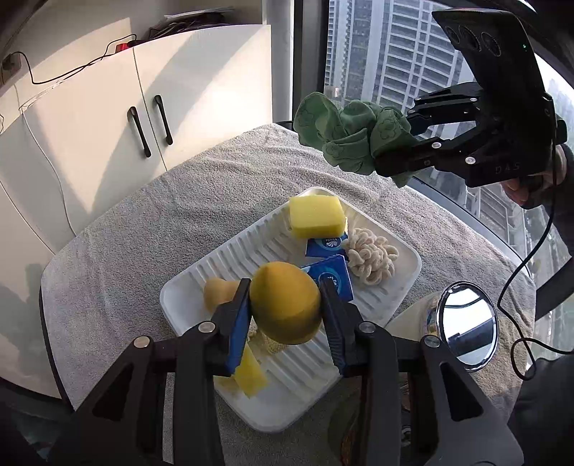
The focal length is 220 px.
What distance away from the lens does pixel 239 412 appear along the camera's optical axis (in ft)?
0.464

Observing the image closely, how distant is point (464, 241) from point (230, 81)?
641 mm

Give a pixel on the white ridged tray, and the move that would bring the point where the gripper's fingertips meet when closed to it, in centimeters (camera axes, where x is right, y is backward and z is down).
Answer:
[230, 257], offset (-6.8, -13.6, 0.1)

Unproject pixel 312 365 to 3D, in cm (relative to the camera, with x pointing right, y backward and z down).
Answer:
(2.9, -19.8, 14.1)

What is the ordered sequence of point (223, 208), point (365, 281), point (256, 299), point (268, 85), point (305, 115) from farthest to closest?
point (268, 85) > point (223, 208) > point (365, 281) > point (305, 115) > point (256, 299)

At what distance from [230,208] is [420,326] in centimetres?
29.7

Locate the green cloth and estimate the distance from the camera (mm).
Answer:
(344, 139), 135 mm

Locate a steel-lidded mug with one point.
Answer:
[466, 322]

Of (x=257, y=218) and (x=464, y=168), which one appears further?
(x=257, y=218)

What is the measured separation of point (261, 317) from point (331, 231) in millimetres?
176

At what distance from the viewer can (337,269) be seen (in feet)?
0.733

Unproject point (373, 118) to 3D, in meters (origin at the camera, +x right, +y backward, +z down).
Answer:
(0.062, -0.131, -0.077)

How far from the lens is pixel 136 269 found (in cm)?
26.5

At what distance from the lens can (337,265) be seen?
0.225 meters

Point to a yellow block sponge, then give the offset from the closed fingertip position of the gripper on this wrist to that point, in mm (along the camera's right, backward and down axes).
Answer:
[315, 214], offset (37, -129, -52)

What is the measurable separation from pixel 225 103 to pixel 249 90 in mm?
87

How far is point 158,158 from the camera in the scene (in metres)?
0.452

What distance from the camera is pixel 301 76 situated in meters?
0.558

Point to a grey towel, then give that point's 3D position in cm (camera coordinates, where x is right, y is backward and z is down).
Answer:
[161, 222], at (-20.3, -32.3, -1.2)

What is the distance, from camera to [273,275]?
0.098 metres

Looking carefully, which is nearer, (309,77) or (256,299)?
(256,299)

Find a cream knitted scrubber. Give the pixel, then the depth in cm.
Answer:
(371, 256), 23.8 cm

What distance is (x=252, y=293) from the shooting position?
102 millimetres
